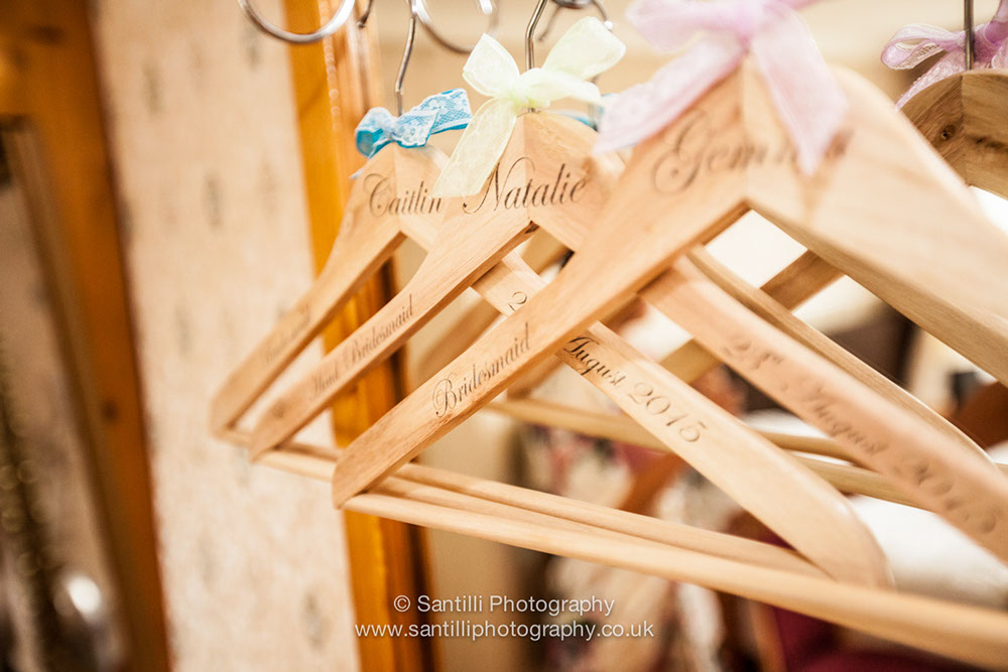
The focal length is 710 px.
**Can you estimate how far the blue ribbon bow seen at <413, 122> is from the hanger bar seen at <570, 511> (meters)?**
I'd say 0.197 meters.

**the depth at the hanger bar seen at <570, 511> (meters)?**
Maybe 0.317 meters.

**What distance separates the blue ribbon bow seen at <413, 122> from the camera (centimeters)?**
The camera is 34.3 centimeters from the blue ribbon bow seen at <413, 122>.

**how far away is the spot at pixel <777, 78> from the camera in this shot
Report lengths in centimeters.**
That's 23.1 centimeters.

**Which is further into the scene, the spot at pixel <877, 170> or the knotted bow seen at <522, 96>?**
The knotted bow seen at <522, 96> is further.

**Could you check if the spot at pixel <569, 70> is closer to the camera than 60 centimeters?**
yes

